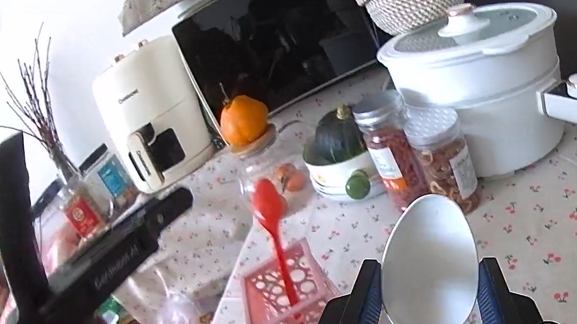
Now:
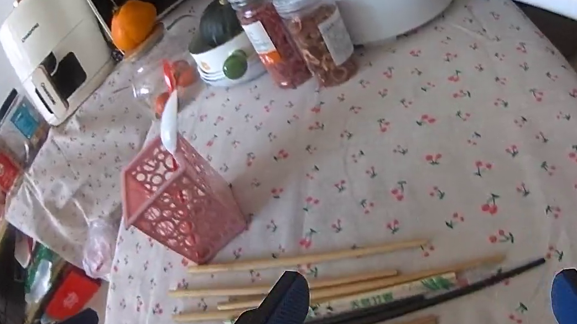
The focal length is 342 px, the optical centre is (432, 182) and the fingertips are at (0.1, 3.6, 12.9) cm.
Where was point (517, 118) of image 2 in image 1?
out of view
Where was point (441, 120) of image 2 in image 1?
[566, 258]
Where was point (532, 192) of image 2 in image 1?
out of view
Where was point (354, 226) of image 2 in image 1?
out of view
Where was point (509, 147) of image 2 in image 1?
out of view
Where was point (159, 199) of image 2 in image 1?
[292, 317]
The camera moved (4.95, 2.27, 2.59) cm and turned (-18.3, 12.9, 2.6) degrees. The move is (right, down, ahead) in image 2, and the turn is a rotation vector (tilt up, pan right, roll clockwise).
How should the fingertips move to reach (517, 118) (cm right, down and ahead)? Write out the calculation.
In image 1: out of view, so can't triangulate
Depth: about 29.6 cm
Right of the camera: about 7.6 cm
Down from the camera: about -5.8 cm
From the fingertips = (right, down, depth) - fingertips = (7.6, -5.8, 29.6) - (0.1, 3.6, 12.9) = (7.5, -9.4, 16.7) cm
If I closed now, would that point be between the fingertips? no
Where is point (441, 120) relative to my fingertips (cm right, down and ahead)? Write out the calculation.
In image 1: (566, 258)
Lens distortion: too large to triangulate
Depth: about 30.9 cm
Right of the camera = (x - centre x) * depth / focal length = (441 - 432) * 30.9 / 342 = 0.8 cm
Down from the camera = (y - centre y) * depth / focal length = (120 - 182) * 30.9 / 342 = -5.6 cm
From the fingertips = (right, down, depth) - fingertips = (0.8, -5.6, 30.9) - (0.1, 3.6, 12.9) = (0.7, -9.2, 18.0) cm
If I closed now, would that point be between the fingertips? no
